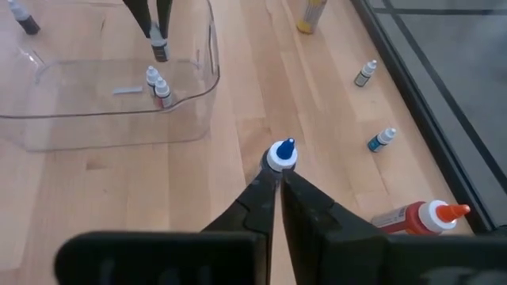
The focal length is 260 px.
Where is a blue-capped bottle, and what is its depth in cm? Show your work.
Location: (279, 159)
Endpoints: (271, 147), (293, 169)
Apparent size = sqrt((293 - 271)^2 + (169 - 147)^2) = 31 px
True size ≈ 2.9 cm
Depth = focal length * true size / apparent size = 260 * 2.9 / 31 = 24.3 cm
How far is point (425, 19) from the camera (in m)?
2.19
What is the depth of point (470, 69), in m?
1.92
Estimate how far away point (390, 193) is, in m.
0.33
